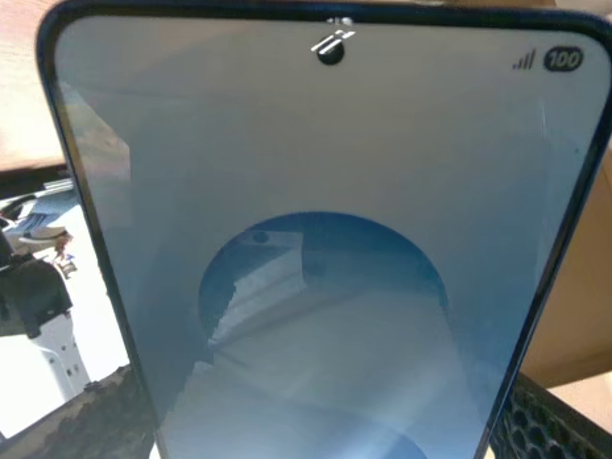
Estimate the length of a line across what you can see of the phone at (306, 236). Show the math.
Physical span: about 7.5 cm
Edge pixels: (92, 236), (569, 236)
Apparent span = 569 - 92 = 477 px
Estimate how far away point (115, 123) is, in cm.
5.9
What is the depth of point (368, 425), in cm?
8.9
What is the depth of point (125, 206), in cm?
6.5
